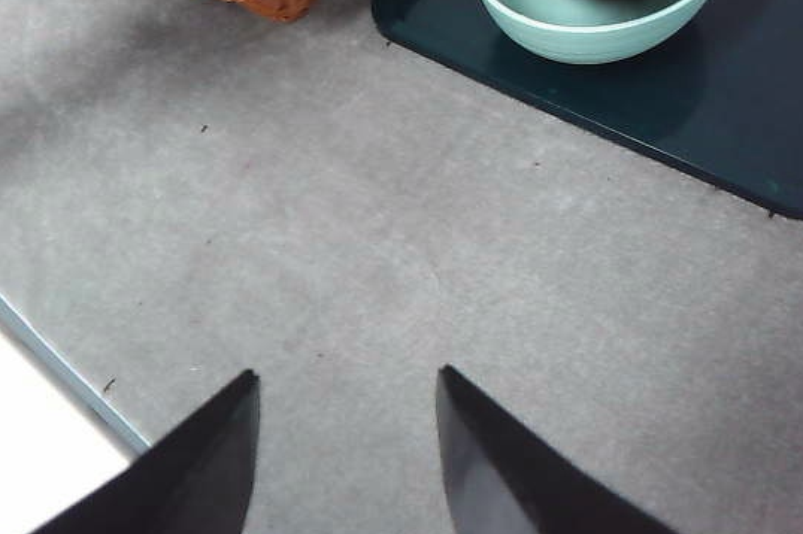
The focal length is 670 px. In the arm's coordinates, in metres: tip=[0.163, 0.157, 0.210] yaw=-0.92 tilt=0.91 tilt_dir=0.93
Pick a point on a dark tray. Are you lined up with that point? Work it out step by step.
Dark tray: pixel (712, 103)
Going straight down, the gripper lands at: (494, 505)
Error right in the picture ≈ 0.120 m
Error up in the picture ≈ 0.173 m
Picture right, in the arm's axes = (cos(yaw), sin(yaw)) = (cos(-0.92), sin(-0.92)) = (0.606, -0.796)
Picture up, in the arm's axes = (-sin(yaw), cos(yaw)) = (0.796, 0.606)
Move = error right × picture right + error up × picture up = 0.120 × (0.606, -0.796) + 0.173 × (0.796, 0.606) = (0.210, 0.009) m
New position = tip + move = (0.163, 0.157) + (0.210, 0.009) = (0.373, 0.166) m
Distance to move = √(0.210² + 0.009²) = 0.210 m
Lined up (within 0.02 m)? 0.210 ≥ 0.02, so no
